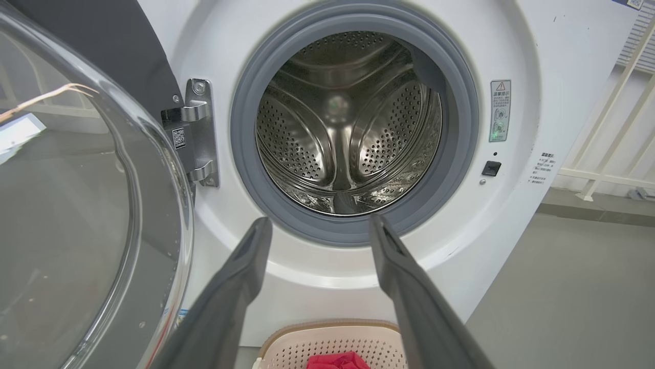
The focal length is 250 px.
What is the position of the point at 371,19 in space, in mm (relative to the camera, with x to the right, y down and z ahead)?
(46, -165, 254)

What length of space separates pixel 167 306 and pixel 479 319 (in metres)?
0.72

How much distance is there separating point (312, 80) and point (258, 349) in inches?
22.28

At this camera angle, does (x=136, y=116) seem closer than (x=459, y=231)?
Yes

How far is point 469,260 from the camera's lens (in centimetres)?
39.0

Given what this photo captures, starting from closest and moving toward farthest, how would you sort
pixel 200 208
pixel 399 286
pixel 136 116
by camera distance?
pixel 399 286
pixel 136 116
pixel 200 208

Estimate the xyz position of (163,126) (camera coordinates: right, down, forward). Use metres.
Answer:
(-0.155, -0.050, 0.233)

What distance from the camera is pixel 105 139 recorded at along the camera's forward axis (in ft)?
0.56

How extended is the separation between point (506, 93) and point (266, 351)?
48.3 centimetres

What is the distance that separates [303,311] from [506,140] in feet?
1.33

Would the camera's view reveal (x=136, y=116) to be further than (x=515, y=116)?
No

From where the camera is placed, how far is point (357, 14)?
0.25 m

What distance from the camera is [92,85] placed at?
116 millimetres

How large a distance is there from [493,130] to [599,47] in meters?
0.14

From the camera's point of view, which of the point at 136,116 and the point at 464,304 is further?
the point at 464,304

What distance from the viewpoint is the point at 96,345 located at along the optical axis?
0.626 ft

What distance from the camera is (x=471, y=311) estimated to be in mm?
451

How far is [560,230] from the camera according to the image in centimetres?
103.6

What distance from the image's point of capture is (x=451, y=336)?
5.1 cm

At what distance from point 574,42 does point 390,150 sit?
41.5 centimetres

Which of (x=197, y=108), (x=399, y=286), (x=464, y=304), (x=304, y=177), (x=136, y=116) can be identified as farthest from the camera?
(x=304, y=177)

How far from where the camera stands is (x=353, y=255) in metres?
0.40

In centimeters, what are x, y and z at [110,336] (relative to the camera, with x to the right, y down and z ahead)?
(-18.4, 13.4, 20.1)
